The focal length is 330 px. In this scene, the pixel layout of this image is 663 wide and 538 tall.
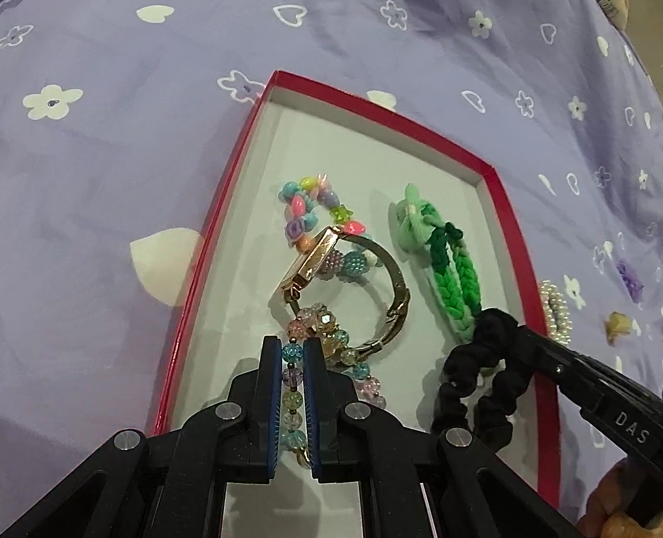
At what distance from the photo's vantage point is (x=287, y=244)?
16.7 centimetres

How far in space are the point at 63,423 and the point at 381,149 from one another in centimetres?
26.5

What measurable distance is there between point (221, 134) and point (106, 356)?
0.143 m

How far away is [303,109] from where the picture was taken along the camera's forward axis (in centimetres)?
23.0

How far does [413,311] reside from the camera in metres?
0.182

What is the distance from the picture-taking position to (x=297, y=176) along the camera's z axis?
0.195 meters

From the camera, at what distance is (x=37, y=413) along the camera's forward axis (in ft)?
0.253

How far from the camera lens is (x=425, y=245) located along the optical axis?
7.69 inches

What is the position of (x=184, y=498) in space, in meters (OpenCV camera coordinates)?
(-0.027, 0.045, 0.047)

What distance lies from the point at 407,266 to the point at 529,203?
225 millimetres

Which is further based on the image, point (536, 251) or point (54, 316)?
point (536, 251)

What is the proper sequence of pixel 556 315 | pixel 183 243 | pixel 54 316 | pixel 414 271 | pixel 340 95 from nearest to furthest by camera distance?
pixel 54 316 < pixel 183 243 < pixel 414 271 < pixel 340 95 < pixel 556 315

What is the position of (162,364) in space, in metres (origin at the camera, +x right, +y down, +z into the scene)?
(-0.066, 0.038, 0.114)

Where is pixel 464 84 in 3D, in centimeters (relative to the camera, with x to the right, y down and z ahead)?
(17.7, -23.1, 35.0)

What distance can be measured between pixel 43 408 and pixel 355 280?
0.160m

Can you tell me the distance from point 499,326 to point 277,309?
4.51 inches

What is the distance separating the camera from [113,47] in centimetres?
17.4

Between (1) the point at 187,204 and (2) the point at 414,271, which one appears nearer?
(1) the point at 187,204

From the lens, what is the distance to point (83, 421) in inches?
3.44

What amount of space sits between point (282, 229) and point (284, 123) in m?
0.095

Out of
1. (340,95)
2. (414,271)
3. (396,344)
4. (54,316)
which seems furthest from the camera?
(340,95)

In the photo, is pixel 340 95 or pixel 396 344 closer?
pixel 396 344

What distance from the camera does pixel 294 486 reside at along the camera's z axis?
113mm
